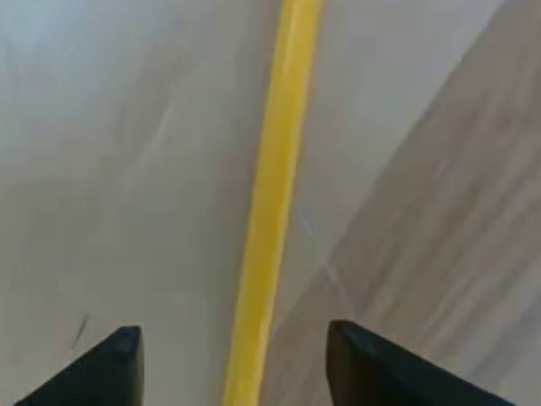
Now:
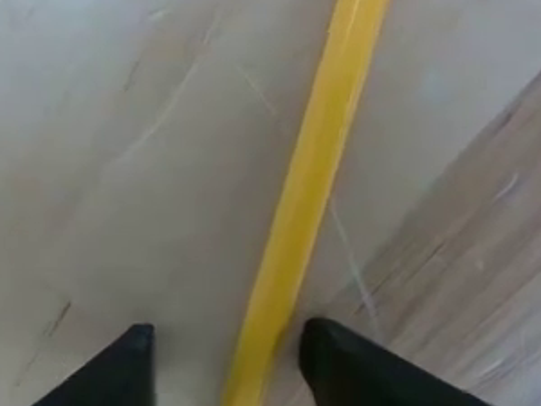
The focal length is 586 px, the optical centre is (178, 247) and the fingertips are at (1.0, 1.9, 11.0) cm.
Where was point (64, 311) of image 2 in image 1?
[82, 326]
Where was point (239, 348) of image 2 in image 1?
[235, 337]
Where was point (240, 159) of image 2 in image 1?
[214, 178]
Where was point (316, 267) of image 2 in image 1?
[290, 260]
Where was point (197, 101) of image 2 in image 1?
[174, 135]
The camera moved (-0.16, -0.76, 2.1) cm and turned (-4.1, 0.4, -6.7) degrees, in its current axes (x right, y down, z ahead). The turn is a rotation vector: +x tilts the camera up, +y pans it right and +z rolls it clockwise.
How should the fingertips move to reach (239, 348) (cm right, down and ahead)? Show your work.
Match in image 1: (235, 337)
Lens distortion: small
With the camera's turn undone = (235, 337) rotated by (4.1, -0.4, 6.7) degrees = (222, 300)
Parallax in y = 300 - 348 = -48 px
Pixels from centre = 300 - 247 = 53 px
Depth = (focal length × move down - pixels from centre × move ahead) / parallax = (586 × (-0.76) - 53 × 2.1) / (-48) = (-445.36 - 111.3) / (-48) = -556.66 / (-48) = 11.6 cm
Right of the camera = (x - centre x) × depth / focal length = (239 - 178) × 11.6 / 586 = 1.2 cm
Down from the camera = (y - centre y) × depth / focal length = (348 - 247) × 11.6 / 586 = 2.0 cm
From the fingertips = (right, down, depth) - fingertips = (1.2, 2.0, 11.6) - (1.0, 1.9, 11.0) = (0.2, 0.1, 0.6) cm
Between the fingers? maybe
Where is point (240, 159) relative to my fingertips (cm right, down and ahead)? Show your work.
Match in image 1: (214, 178)
Lens distortion: small
With the camera's turn undone = (214, 178) rotated by (4.1, -0.4, 6.7) degrees = (221, 140)
Parallax in x = 221 - 240 = -19 px
Pixels from centre = 221 - 178 = 43 px
Depth = (focal length × move right - pixels from centre × move ahead) / parallax = (586 × (-0.16) - 43 × 2.1) / (-19) = (-93.76 - 90.3) / (-19) = -184.06 / (-19) = 9.7 cm
Right of the camera = (x - centre x) × depth / focal length = (240 - 178) × 9.7 / 586 = 1.0 cm
Down from the camera = (y - centre y) × depth / focal length = (159 - 247) × 9.7 / 586 = -1.5 cm
From the fingertips = (right, down, depth) - fingertips = (1.0, -1.5, 9.7) - (1.0, 1.9, 11.0) = (0.0, -3.4, -1.3) cm
Between the fingers? no
